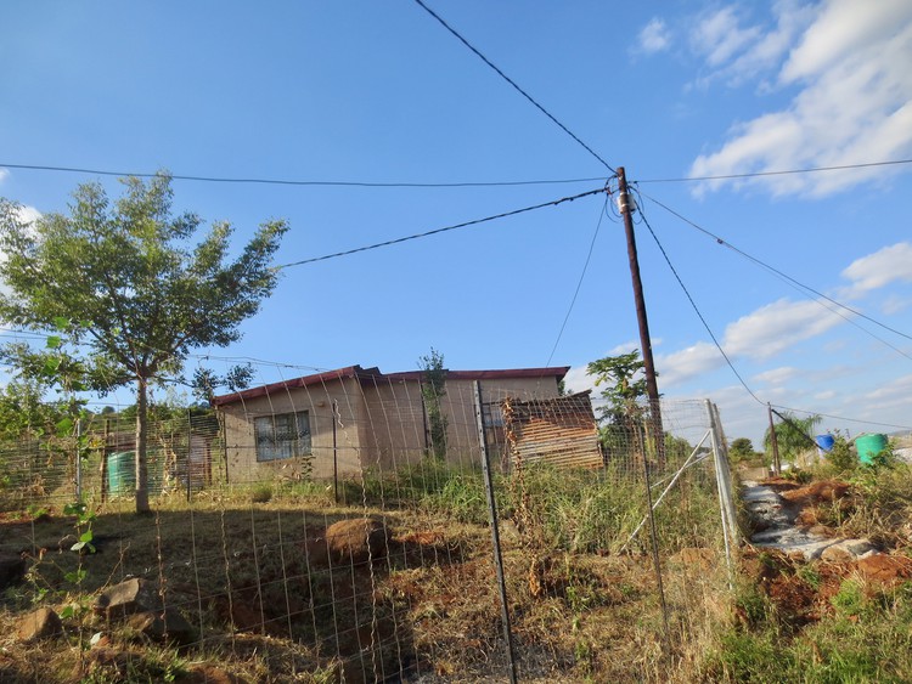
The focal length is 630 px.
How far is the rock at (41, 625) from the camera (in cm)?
355.3
